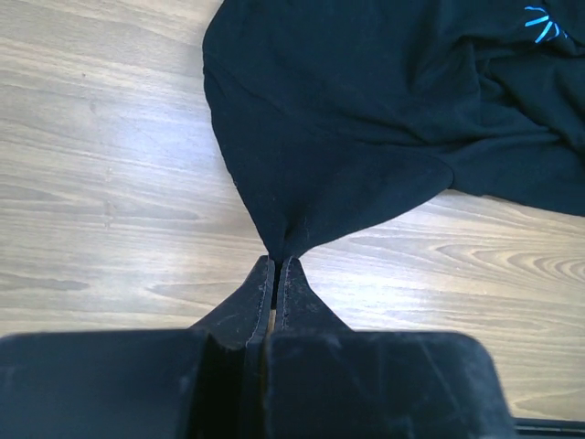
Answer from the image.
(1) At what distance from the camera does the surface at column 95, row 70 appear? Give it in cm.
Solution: about 30 cm
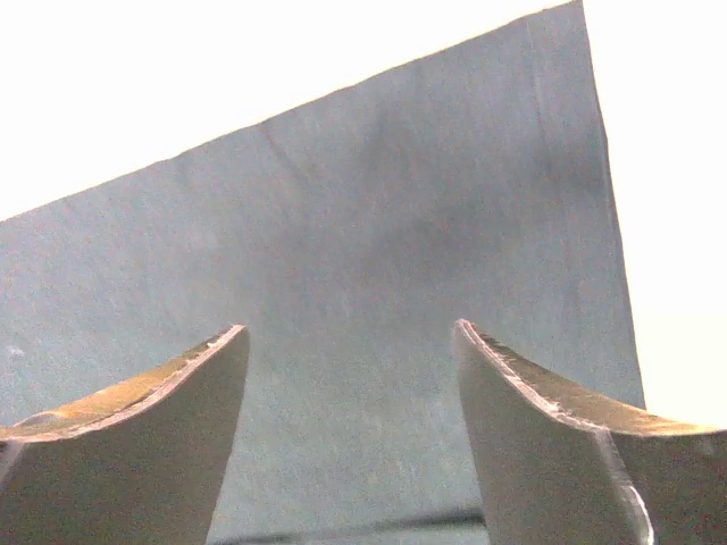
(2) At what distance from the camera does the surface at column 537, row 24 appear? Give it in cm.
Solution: about 19 cm
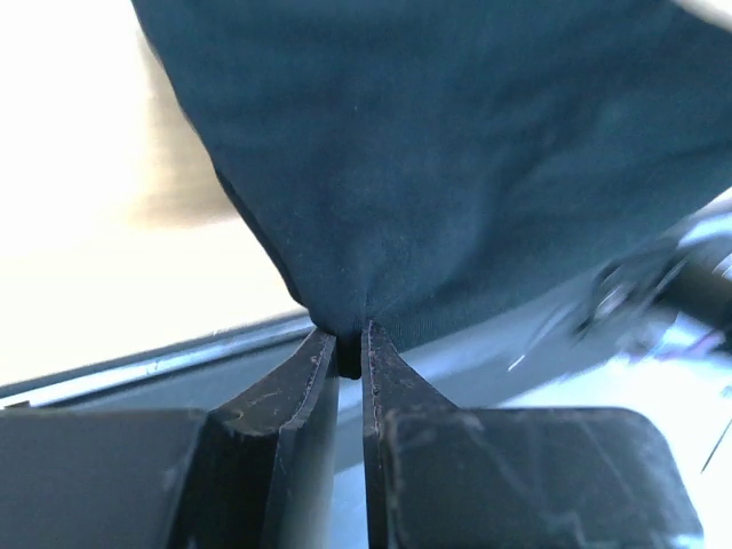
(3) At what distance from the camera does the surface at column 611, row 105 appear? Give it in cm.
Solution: about 27 cm
